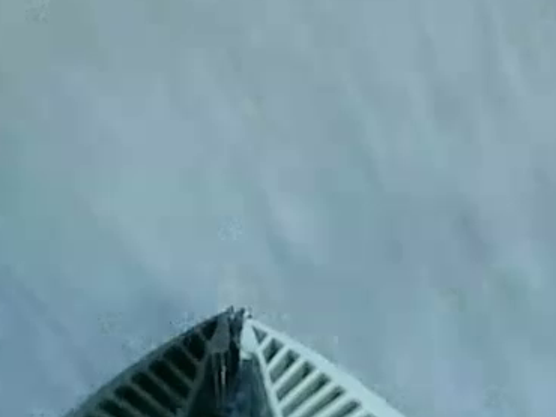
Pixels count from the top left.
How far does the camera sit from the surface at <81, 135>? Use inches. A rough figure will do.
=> Approximately 6 inches.
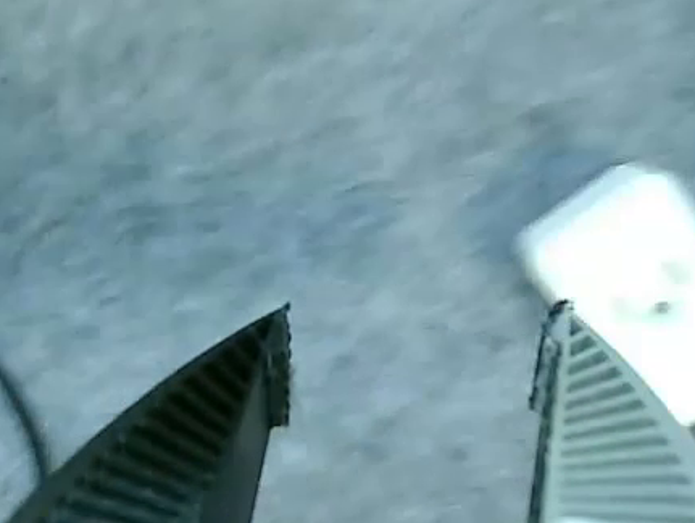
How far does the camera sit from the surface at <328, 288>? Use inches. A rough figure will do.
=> Approximately 7 inches.
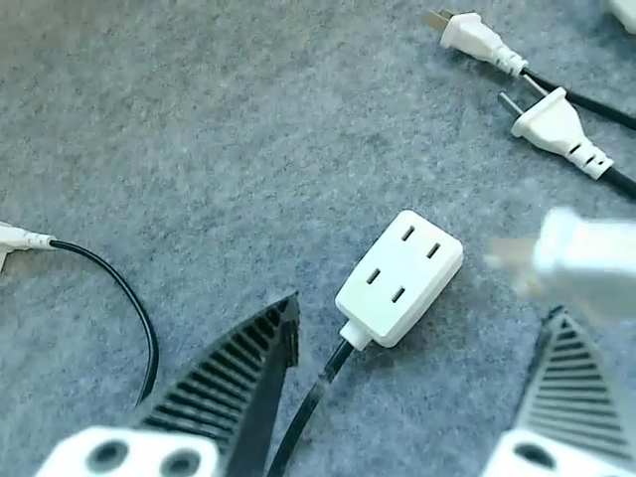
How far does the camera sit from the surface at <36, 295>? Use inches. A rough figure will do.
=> Approximately 10 inches.
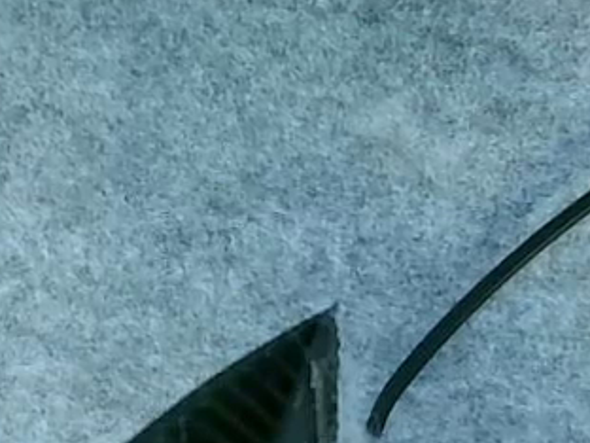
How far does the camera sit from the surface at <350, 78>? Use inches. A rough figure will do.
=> Approximately 7 inches.
